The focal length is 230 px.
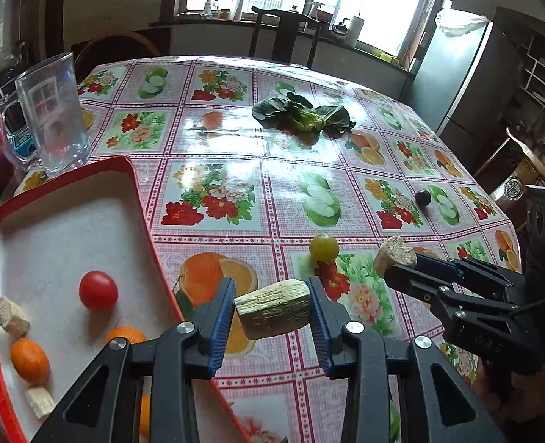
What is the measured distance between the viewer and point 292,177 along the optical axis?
0.28m

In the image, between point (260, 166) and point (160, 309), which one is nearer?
point (160, 309)

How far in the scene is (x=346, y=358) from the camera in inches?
2.61

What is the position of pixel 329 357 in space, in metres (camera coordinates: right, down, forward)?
(0.019, 0.046, 0.068)

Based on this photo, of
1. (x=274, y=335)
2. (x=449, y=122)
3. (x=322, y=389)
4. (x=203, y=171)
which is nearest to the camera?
(x=274, y=335)

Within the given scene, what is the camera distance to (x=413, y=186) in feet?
1.13

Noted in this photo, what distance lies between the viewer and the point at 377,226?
0.873 feet

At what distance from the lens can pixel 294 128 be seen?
1.163 feet

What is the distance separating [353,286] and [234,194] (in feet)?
0.50

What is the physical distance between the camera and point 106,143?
0.26 metres

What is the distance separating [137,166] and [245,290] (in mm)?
198

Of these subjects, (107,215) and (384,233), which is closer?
(107,215)

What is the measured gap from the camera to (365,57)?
4.116 feet

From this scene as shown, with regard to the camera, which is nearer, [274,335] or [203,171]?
[274,335]

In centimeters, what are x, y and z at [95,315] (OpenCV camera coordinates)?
(-14.1, 7.5, 13.5)

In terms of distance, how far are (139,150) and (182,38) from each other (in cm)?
140.0

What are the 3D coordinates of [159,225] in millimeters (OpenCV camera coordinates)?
(-107, 3, 204)

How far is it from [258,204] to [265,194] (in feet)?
0.06

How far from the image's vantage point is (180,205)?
8.80 inches

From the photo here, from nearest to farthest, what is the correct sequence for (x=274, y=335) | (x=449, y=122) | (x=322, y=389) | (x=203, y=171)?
(x=274, y=335) → (x=322, y=389) → (x=203, y=171) → (x=449, y=122)

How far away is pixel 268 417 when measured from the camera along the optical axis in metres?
0.12

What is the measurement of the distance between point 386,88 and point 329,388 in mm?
1914
